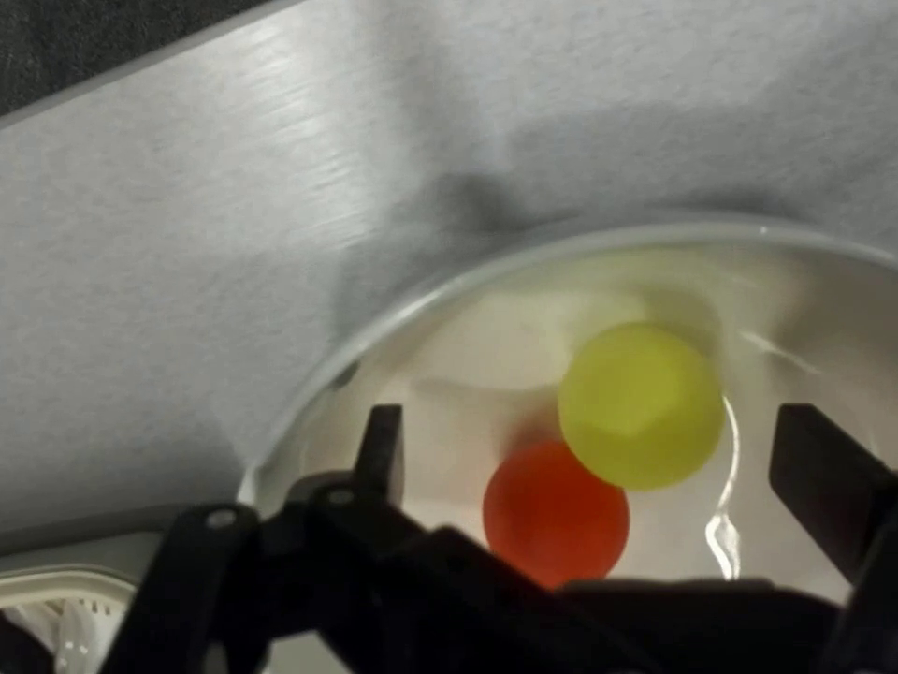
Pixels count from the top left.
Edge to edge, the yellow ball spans 4.2 centimeters.
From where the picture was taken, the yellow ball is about 17.6 centimeters away.
